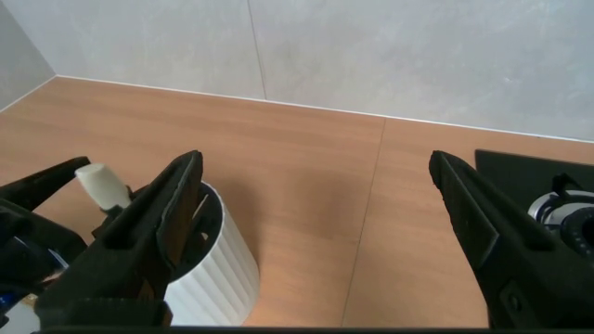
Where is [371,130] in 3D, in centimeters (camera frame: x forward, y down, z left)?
(72.5, -8.5, -18.3)

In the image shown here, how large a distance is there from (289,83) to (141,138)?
400 mm

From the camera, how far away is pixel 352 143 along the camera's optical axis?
0.70 meters

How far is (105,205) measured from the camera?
0.886 ft

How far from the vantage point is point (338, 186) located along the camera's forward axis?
61.9 cm

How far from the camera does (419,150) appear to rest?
669 millimetres

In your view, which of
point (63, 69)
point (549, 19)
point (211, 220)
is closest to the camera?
point (211, 220)

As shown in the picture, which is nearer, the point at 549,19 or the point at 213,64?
the point at 549,19

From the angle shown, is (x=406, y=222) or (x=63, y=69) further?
(x=63, y=69)

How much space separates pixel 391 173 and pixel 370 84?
22.4 centimetres

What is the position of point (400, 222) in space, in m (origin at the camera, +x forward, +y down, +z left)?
(0.552, 0.102, -0.192)

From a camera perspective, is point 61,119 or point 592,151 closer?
point 592,151

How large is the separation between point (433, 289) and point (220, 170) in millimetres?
468

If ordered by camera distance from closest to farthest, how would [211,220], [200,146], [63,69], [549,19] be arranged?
1. [211,220]
2. [549,19]
3. [200,146]
4. [63,69]

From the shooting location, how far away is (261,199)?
608mm

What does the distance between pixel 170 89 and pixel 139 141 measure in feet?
0.76

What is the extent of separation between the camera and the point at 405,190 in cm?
59.9

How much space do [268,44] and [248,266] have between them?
51.6 cm

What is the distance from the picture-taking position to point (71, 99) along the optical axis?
93.5cm

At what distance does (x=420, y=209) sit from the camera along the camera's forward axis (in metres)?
0.57

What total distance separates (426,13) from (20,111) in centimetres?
113.2

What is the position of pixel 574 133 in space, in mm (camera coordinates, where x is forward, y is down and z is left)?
(654, -71, -607)

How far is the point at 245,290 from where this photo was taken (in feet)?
1.38
